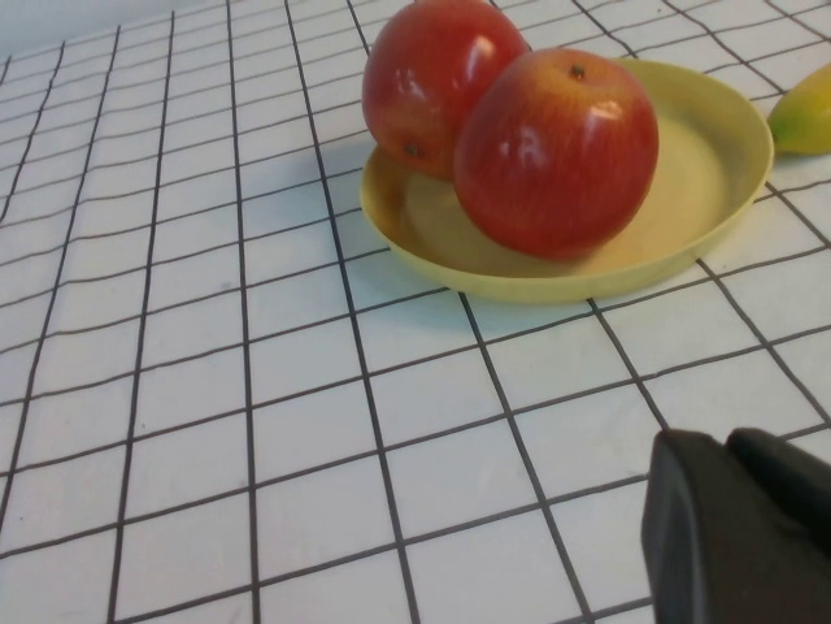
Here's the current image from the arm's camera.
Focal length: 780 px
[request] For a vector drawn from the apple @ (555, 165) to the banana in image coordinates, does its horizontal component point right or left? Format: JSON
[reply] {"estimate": "right"}
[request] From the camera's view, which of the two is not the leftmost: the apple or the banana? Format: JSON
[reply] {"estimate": "the banana"}
